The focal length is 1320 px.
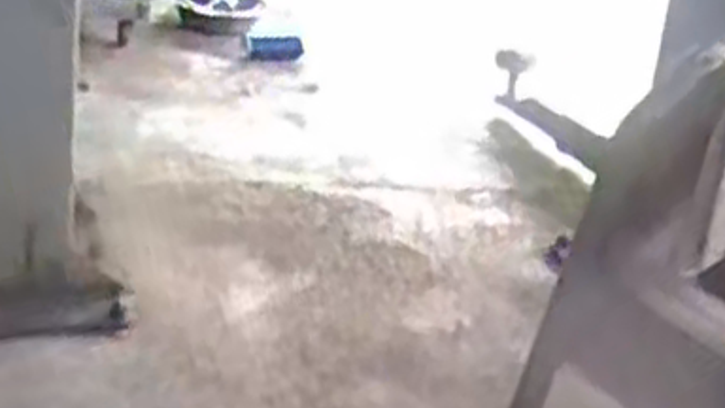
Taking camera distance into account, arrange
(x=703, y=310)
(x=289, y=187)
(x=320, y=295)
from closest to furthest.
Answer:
1. (x=703, y=310)
2. (x=320, y=295)
3. (x=289, y=187)

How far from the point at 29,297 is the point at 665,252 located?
951 mm

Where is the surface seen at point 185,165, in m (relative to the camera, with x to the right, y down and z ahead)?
(-0.367, -0.080, 2.750)

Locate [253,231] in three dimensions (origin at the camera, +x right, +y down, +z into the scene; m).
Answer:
(-0.189, 0.048, 2.295)

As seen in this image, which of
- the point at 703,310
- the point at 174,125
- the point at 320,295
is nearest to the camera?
the point at 703,310

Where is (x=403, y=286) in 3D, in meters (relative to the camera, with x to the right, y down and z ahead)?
(0.067, 0.135, 2.162)

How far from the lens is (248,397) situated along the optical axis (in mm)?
1720

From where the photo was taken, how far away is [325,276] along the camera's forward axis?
213.1 cm

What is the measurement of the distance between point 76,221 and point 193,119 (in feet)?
1.642

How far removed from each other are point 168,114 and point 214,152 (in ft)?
0.518

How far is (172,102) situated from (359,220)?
67.7 cm

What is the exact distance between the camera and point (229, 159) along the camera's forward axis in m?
2.682

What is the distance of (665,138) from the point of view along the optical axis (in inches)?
67.51

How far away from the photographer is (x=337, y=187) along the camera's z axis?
2.443m

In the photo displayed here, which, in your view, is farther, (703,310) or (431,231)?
(431,231)

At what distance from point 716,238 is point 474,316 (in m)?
0.521

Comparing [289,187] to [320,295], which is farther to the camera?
[289,187]

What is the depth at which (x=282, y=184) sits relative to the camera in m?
2.523

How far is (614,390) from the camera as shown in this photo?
5.650 ft

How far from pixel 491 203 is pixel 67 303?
38.59 inches

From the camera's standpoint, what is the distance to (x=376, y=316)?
2062mm

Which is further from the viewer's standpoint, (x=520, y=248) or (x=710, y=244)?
(x=520, y=248)

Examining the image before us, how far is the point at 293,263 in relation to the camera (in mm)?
2216
